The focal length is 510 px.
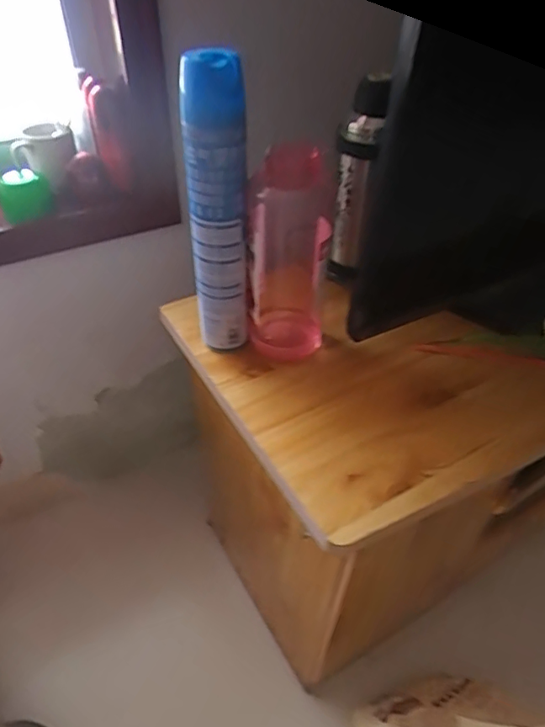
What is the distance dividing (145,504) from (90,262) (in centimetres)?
61.0

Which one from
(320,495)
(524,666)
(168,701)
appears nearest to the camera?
(320,495)

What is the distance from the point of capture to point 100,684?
1.18m

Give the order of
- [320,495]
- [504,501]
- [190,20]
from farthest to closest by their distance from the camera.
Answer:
[504,501]
[190,20]
[320,495]

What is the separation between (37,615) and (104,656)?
18.6cm

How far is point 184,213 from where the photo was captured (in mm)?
877

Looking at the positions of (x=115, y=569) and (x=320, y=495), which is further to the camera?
(x=115, y=569)

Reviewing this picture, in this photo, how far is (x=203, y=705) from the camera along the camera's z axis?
3.798 feet

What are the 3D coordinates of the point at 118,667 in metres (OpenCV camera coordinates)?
(-0.359, 0.707, 1.191)

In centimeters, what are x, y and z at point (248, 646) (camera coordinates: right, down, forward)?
(-5.5, 65.0, 117.8)

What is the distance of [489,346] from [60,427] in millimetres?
837

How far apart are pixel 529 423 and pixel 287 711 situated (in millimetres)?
885

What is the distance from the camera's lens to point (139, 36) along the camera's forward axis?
27.47 inches

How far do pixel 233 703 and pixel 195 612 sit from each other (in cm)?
20.9

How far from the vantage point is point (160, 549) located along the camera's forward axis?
1224 millimetres

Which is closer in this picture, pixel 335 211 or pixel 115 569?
pixel 335 211

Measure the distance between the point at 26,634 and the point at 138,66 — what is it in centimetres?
121.6

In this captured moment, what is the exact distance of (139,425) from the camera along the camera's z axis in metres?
1.14

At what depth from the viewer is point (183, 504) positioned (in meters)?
1.20

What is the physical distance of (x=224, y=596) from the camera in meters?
1.18

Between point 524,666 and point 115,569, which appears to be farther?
point 115,569

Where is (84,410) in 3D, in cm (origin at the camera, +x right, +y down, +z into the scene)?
(-39.0, 9.7, 106.2)

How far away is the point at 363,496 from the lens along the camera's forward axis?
1.739ft
